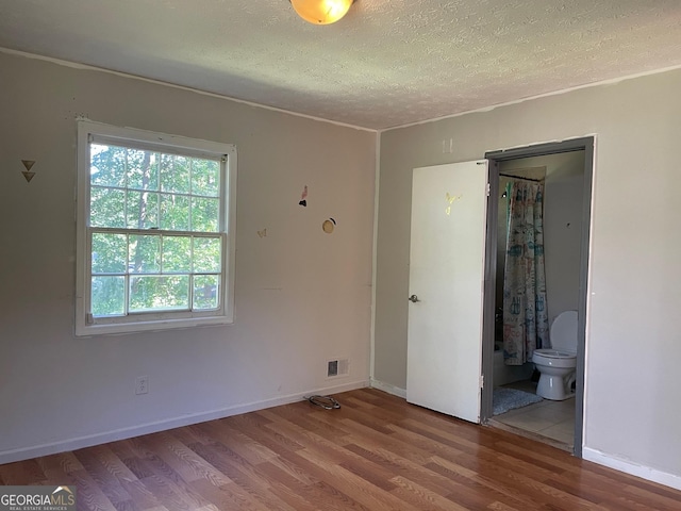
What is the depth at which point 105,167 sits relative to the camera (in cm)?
332

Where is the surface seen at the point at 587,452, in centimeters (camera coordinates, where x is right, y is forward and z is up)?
(157, 325, -125)

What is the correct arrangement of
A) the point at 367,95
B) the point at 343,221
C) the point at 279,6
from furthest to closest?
the point at 343,221, the point at 367,95, the point at 279,6

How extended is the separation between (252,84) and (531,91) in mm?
1882

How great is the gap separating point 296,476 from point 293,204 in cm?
209

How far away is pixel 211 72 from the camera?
10.6ft

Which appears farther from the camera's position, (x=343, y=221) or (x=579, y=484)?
(x=343, y=221)

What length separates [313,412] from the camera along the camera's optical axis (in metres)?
4.04

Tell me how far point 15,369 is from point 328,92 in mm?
2624

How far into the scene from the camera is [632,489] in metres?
2.86

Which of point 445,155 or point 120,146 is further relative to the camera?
point 445,155

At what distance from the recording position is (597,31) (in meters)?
2.46

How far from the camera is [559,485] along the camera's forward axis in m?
2.88

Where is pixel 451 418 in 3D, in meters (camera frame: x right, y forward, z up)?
(0.87, 4.01, -1.28)

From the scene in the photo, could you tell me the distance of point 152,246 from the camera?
3502 mm

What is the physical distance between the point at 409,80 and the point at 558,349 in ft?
9.85

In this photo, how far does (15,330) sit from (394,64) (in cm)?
270

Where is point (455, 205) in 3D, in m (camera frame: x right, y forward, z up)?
(0.90, 4.00, 0.39)

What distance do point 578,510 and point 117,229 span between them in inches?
123

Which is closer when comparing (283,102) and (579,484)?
(579,484)

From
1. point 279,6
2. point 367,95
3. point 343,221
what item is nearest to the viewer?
point 279,6

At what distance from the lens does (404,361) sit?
14.8 ft

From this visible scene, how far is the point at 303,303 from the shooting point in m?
4.29
